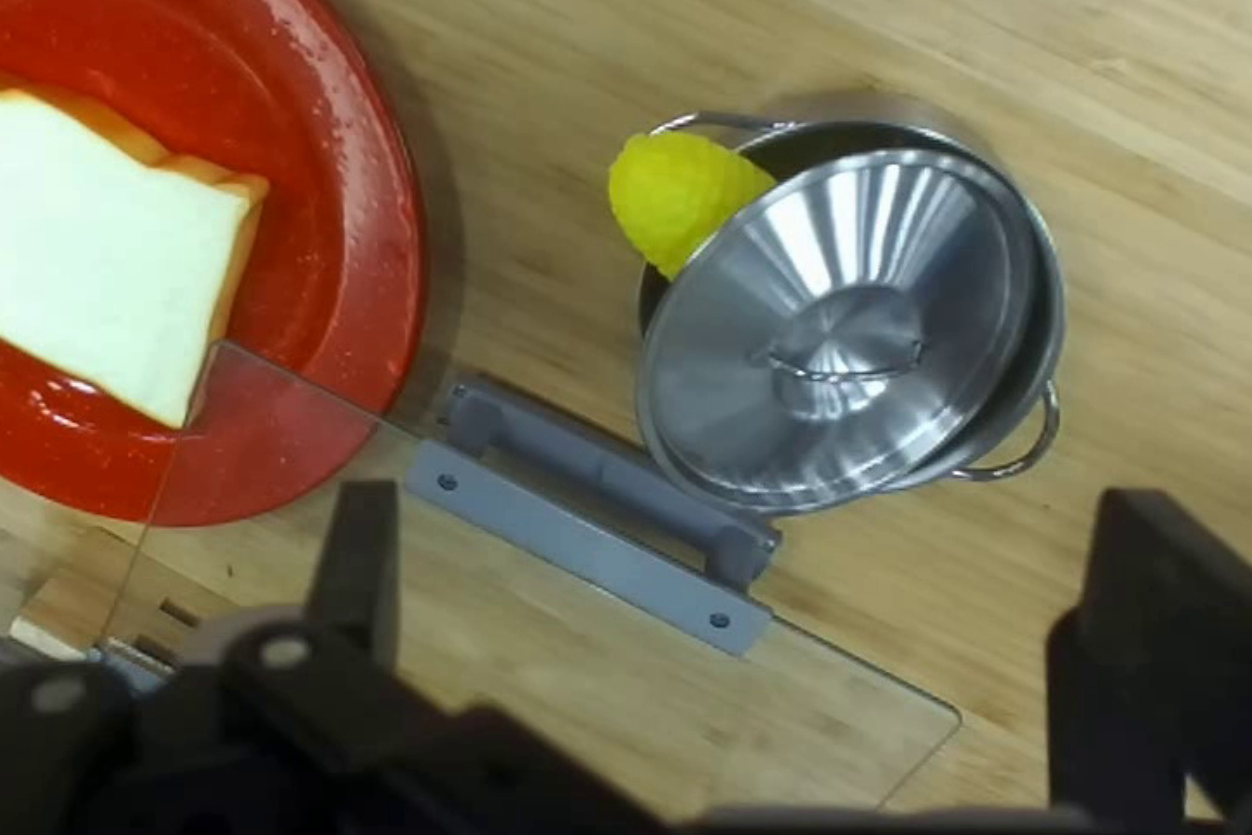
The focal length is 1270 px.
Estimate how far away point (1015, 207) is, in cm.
34.8
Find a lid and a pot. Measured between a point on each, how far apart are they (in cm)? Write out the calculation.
Lid: at (742, 378), depth ≈ 35.9 cm
Pot: at (1046, 283), depth ≈ 36.1 cm
Offset across the image ≈ 9.1 cm
Depth offset = 36.1 - 35.9 = 0.2 cm
Total distance = √(offset across the image² + depth offset²) = √(9.1² + 0.2²) = 9.1 cm
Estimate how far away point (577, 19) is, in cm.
41.0
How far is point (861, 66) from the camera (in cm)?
39.7
